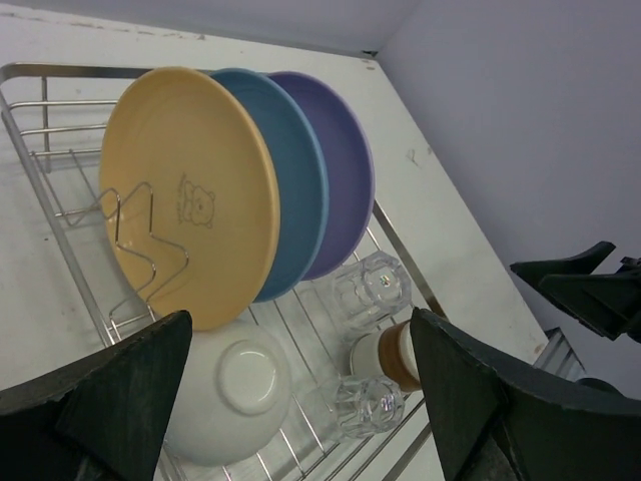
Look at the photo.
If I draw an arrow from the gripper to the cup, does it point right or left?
Right.
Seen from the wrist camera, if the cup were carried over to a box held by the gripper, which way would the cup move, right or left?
Left.
